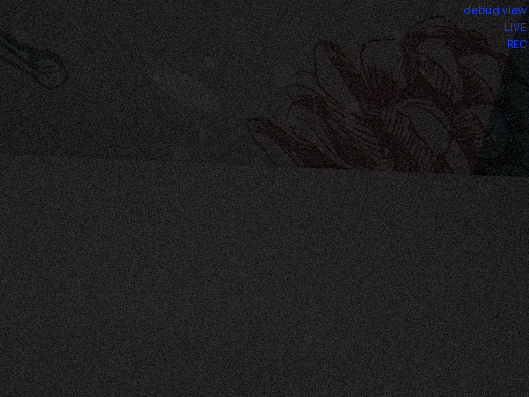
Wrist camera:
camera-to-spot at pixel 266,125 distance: 19.3 inches
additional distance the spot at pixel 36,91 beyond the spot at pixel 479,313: 4.6 inches
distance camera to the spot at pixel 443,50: 19.3 inches
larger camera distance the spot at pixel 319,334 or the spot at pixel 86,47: The spot at pixel 86,47
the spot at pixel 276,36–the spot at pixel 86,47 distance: 6.7 inches
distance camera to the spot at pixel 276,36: 18.2 inches
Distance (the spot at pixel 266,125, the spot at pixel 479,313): 9.7 inches
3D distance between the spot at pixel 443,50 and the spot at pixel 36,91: 14.5 inches
